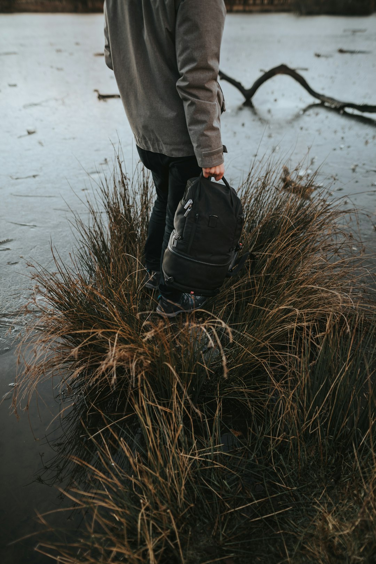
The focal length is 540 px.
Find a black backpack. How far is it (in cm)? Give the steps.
Position in the image: (204, 238)
Endpoints: (193, 293), (222, 178)
Apparent span = sqrt((222 - 193)^2 + (293 - 178)^2) = 119 px
Real span ≈ 45.0 cm
Depth = focal length * real span / apparent span = 540 * 45.0 / 119 = 204.2 cm
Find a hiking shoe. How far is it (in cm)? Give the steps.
Position in the image: (181, 306)
Endpoints: (156, 309), (207, 300)
Apparent span = sqrt((207 - 156)^2 + (309 - 300)^2) = 52 px
Real span ≈ 22.5 cm
Depth = focal length * real span / apparent span = 540 * 22.5 / 52 = 233.7 cm
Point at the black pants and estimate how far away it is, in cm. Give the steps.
Position in the image: (165, 205)
Endpoints: (159, 292), (170, 156)
Apparent span = sqrt((170 - 159)^2 + (292 - 156)^2) = 136 px
Real span ≈ 57.0 cm
Depth = focal length * real span / apparent span = 540 * 57.0 / 136 = 226.3 cm
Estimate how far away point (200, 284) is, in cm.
211.6
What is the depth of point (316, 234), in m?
2.555
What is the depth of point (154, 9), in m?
1.855
